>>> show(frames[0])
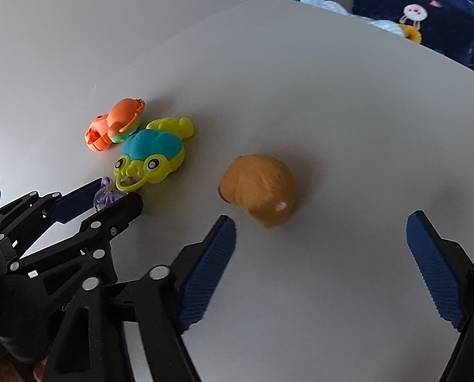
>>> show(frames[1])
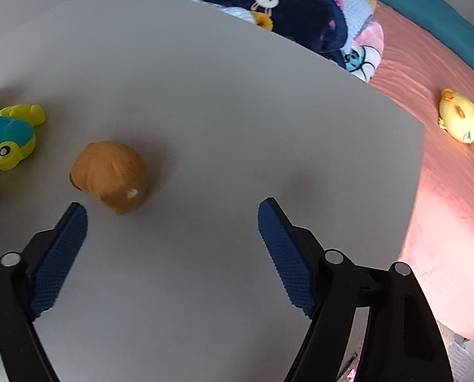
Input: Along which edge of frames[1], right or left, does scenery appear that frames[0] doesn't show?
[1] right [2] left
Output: 1
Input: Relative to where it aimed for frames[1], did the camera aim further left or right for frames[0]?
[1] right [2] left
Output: 2
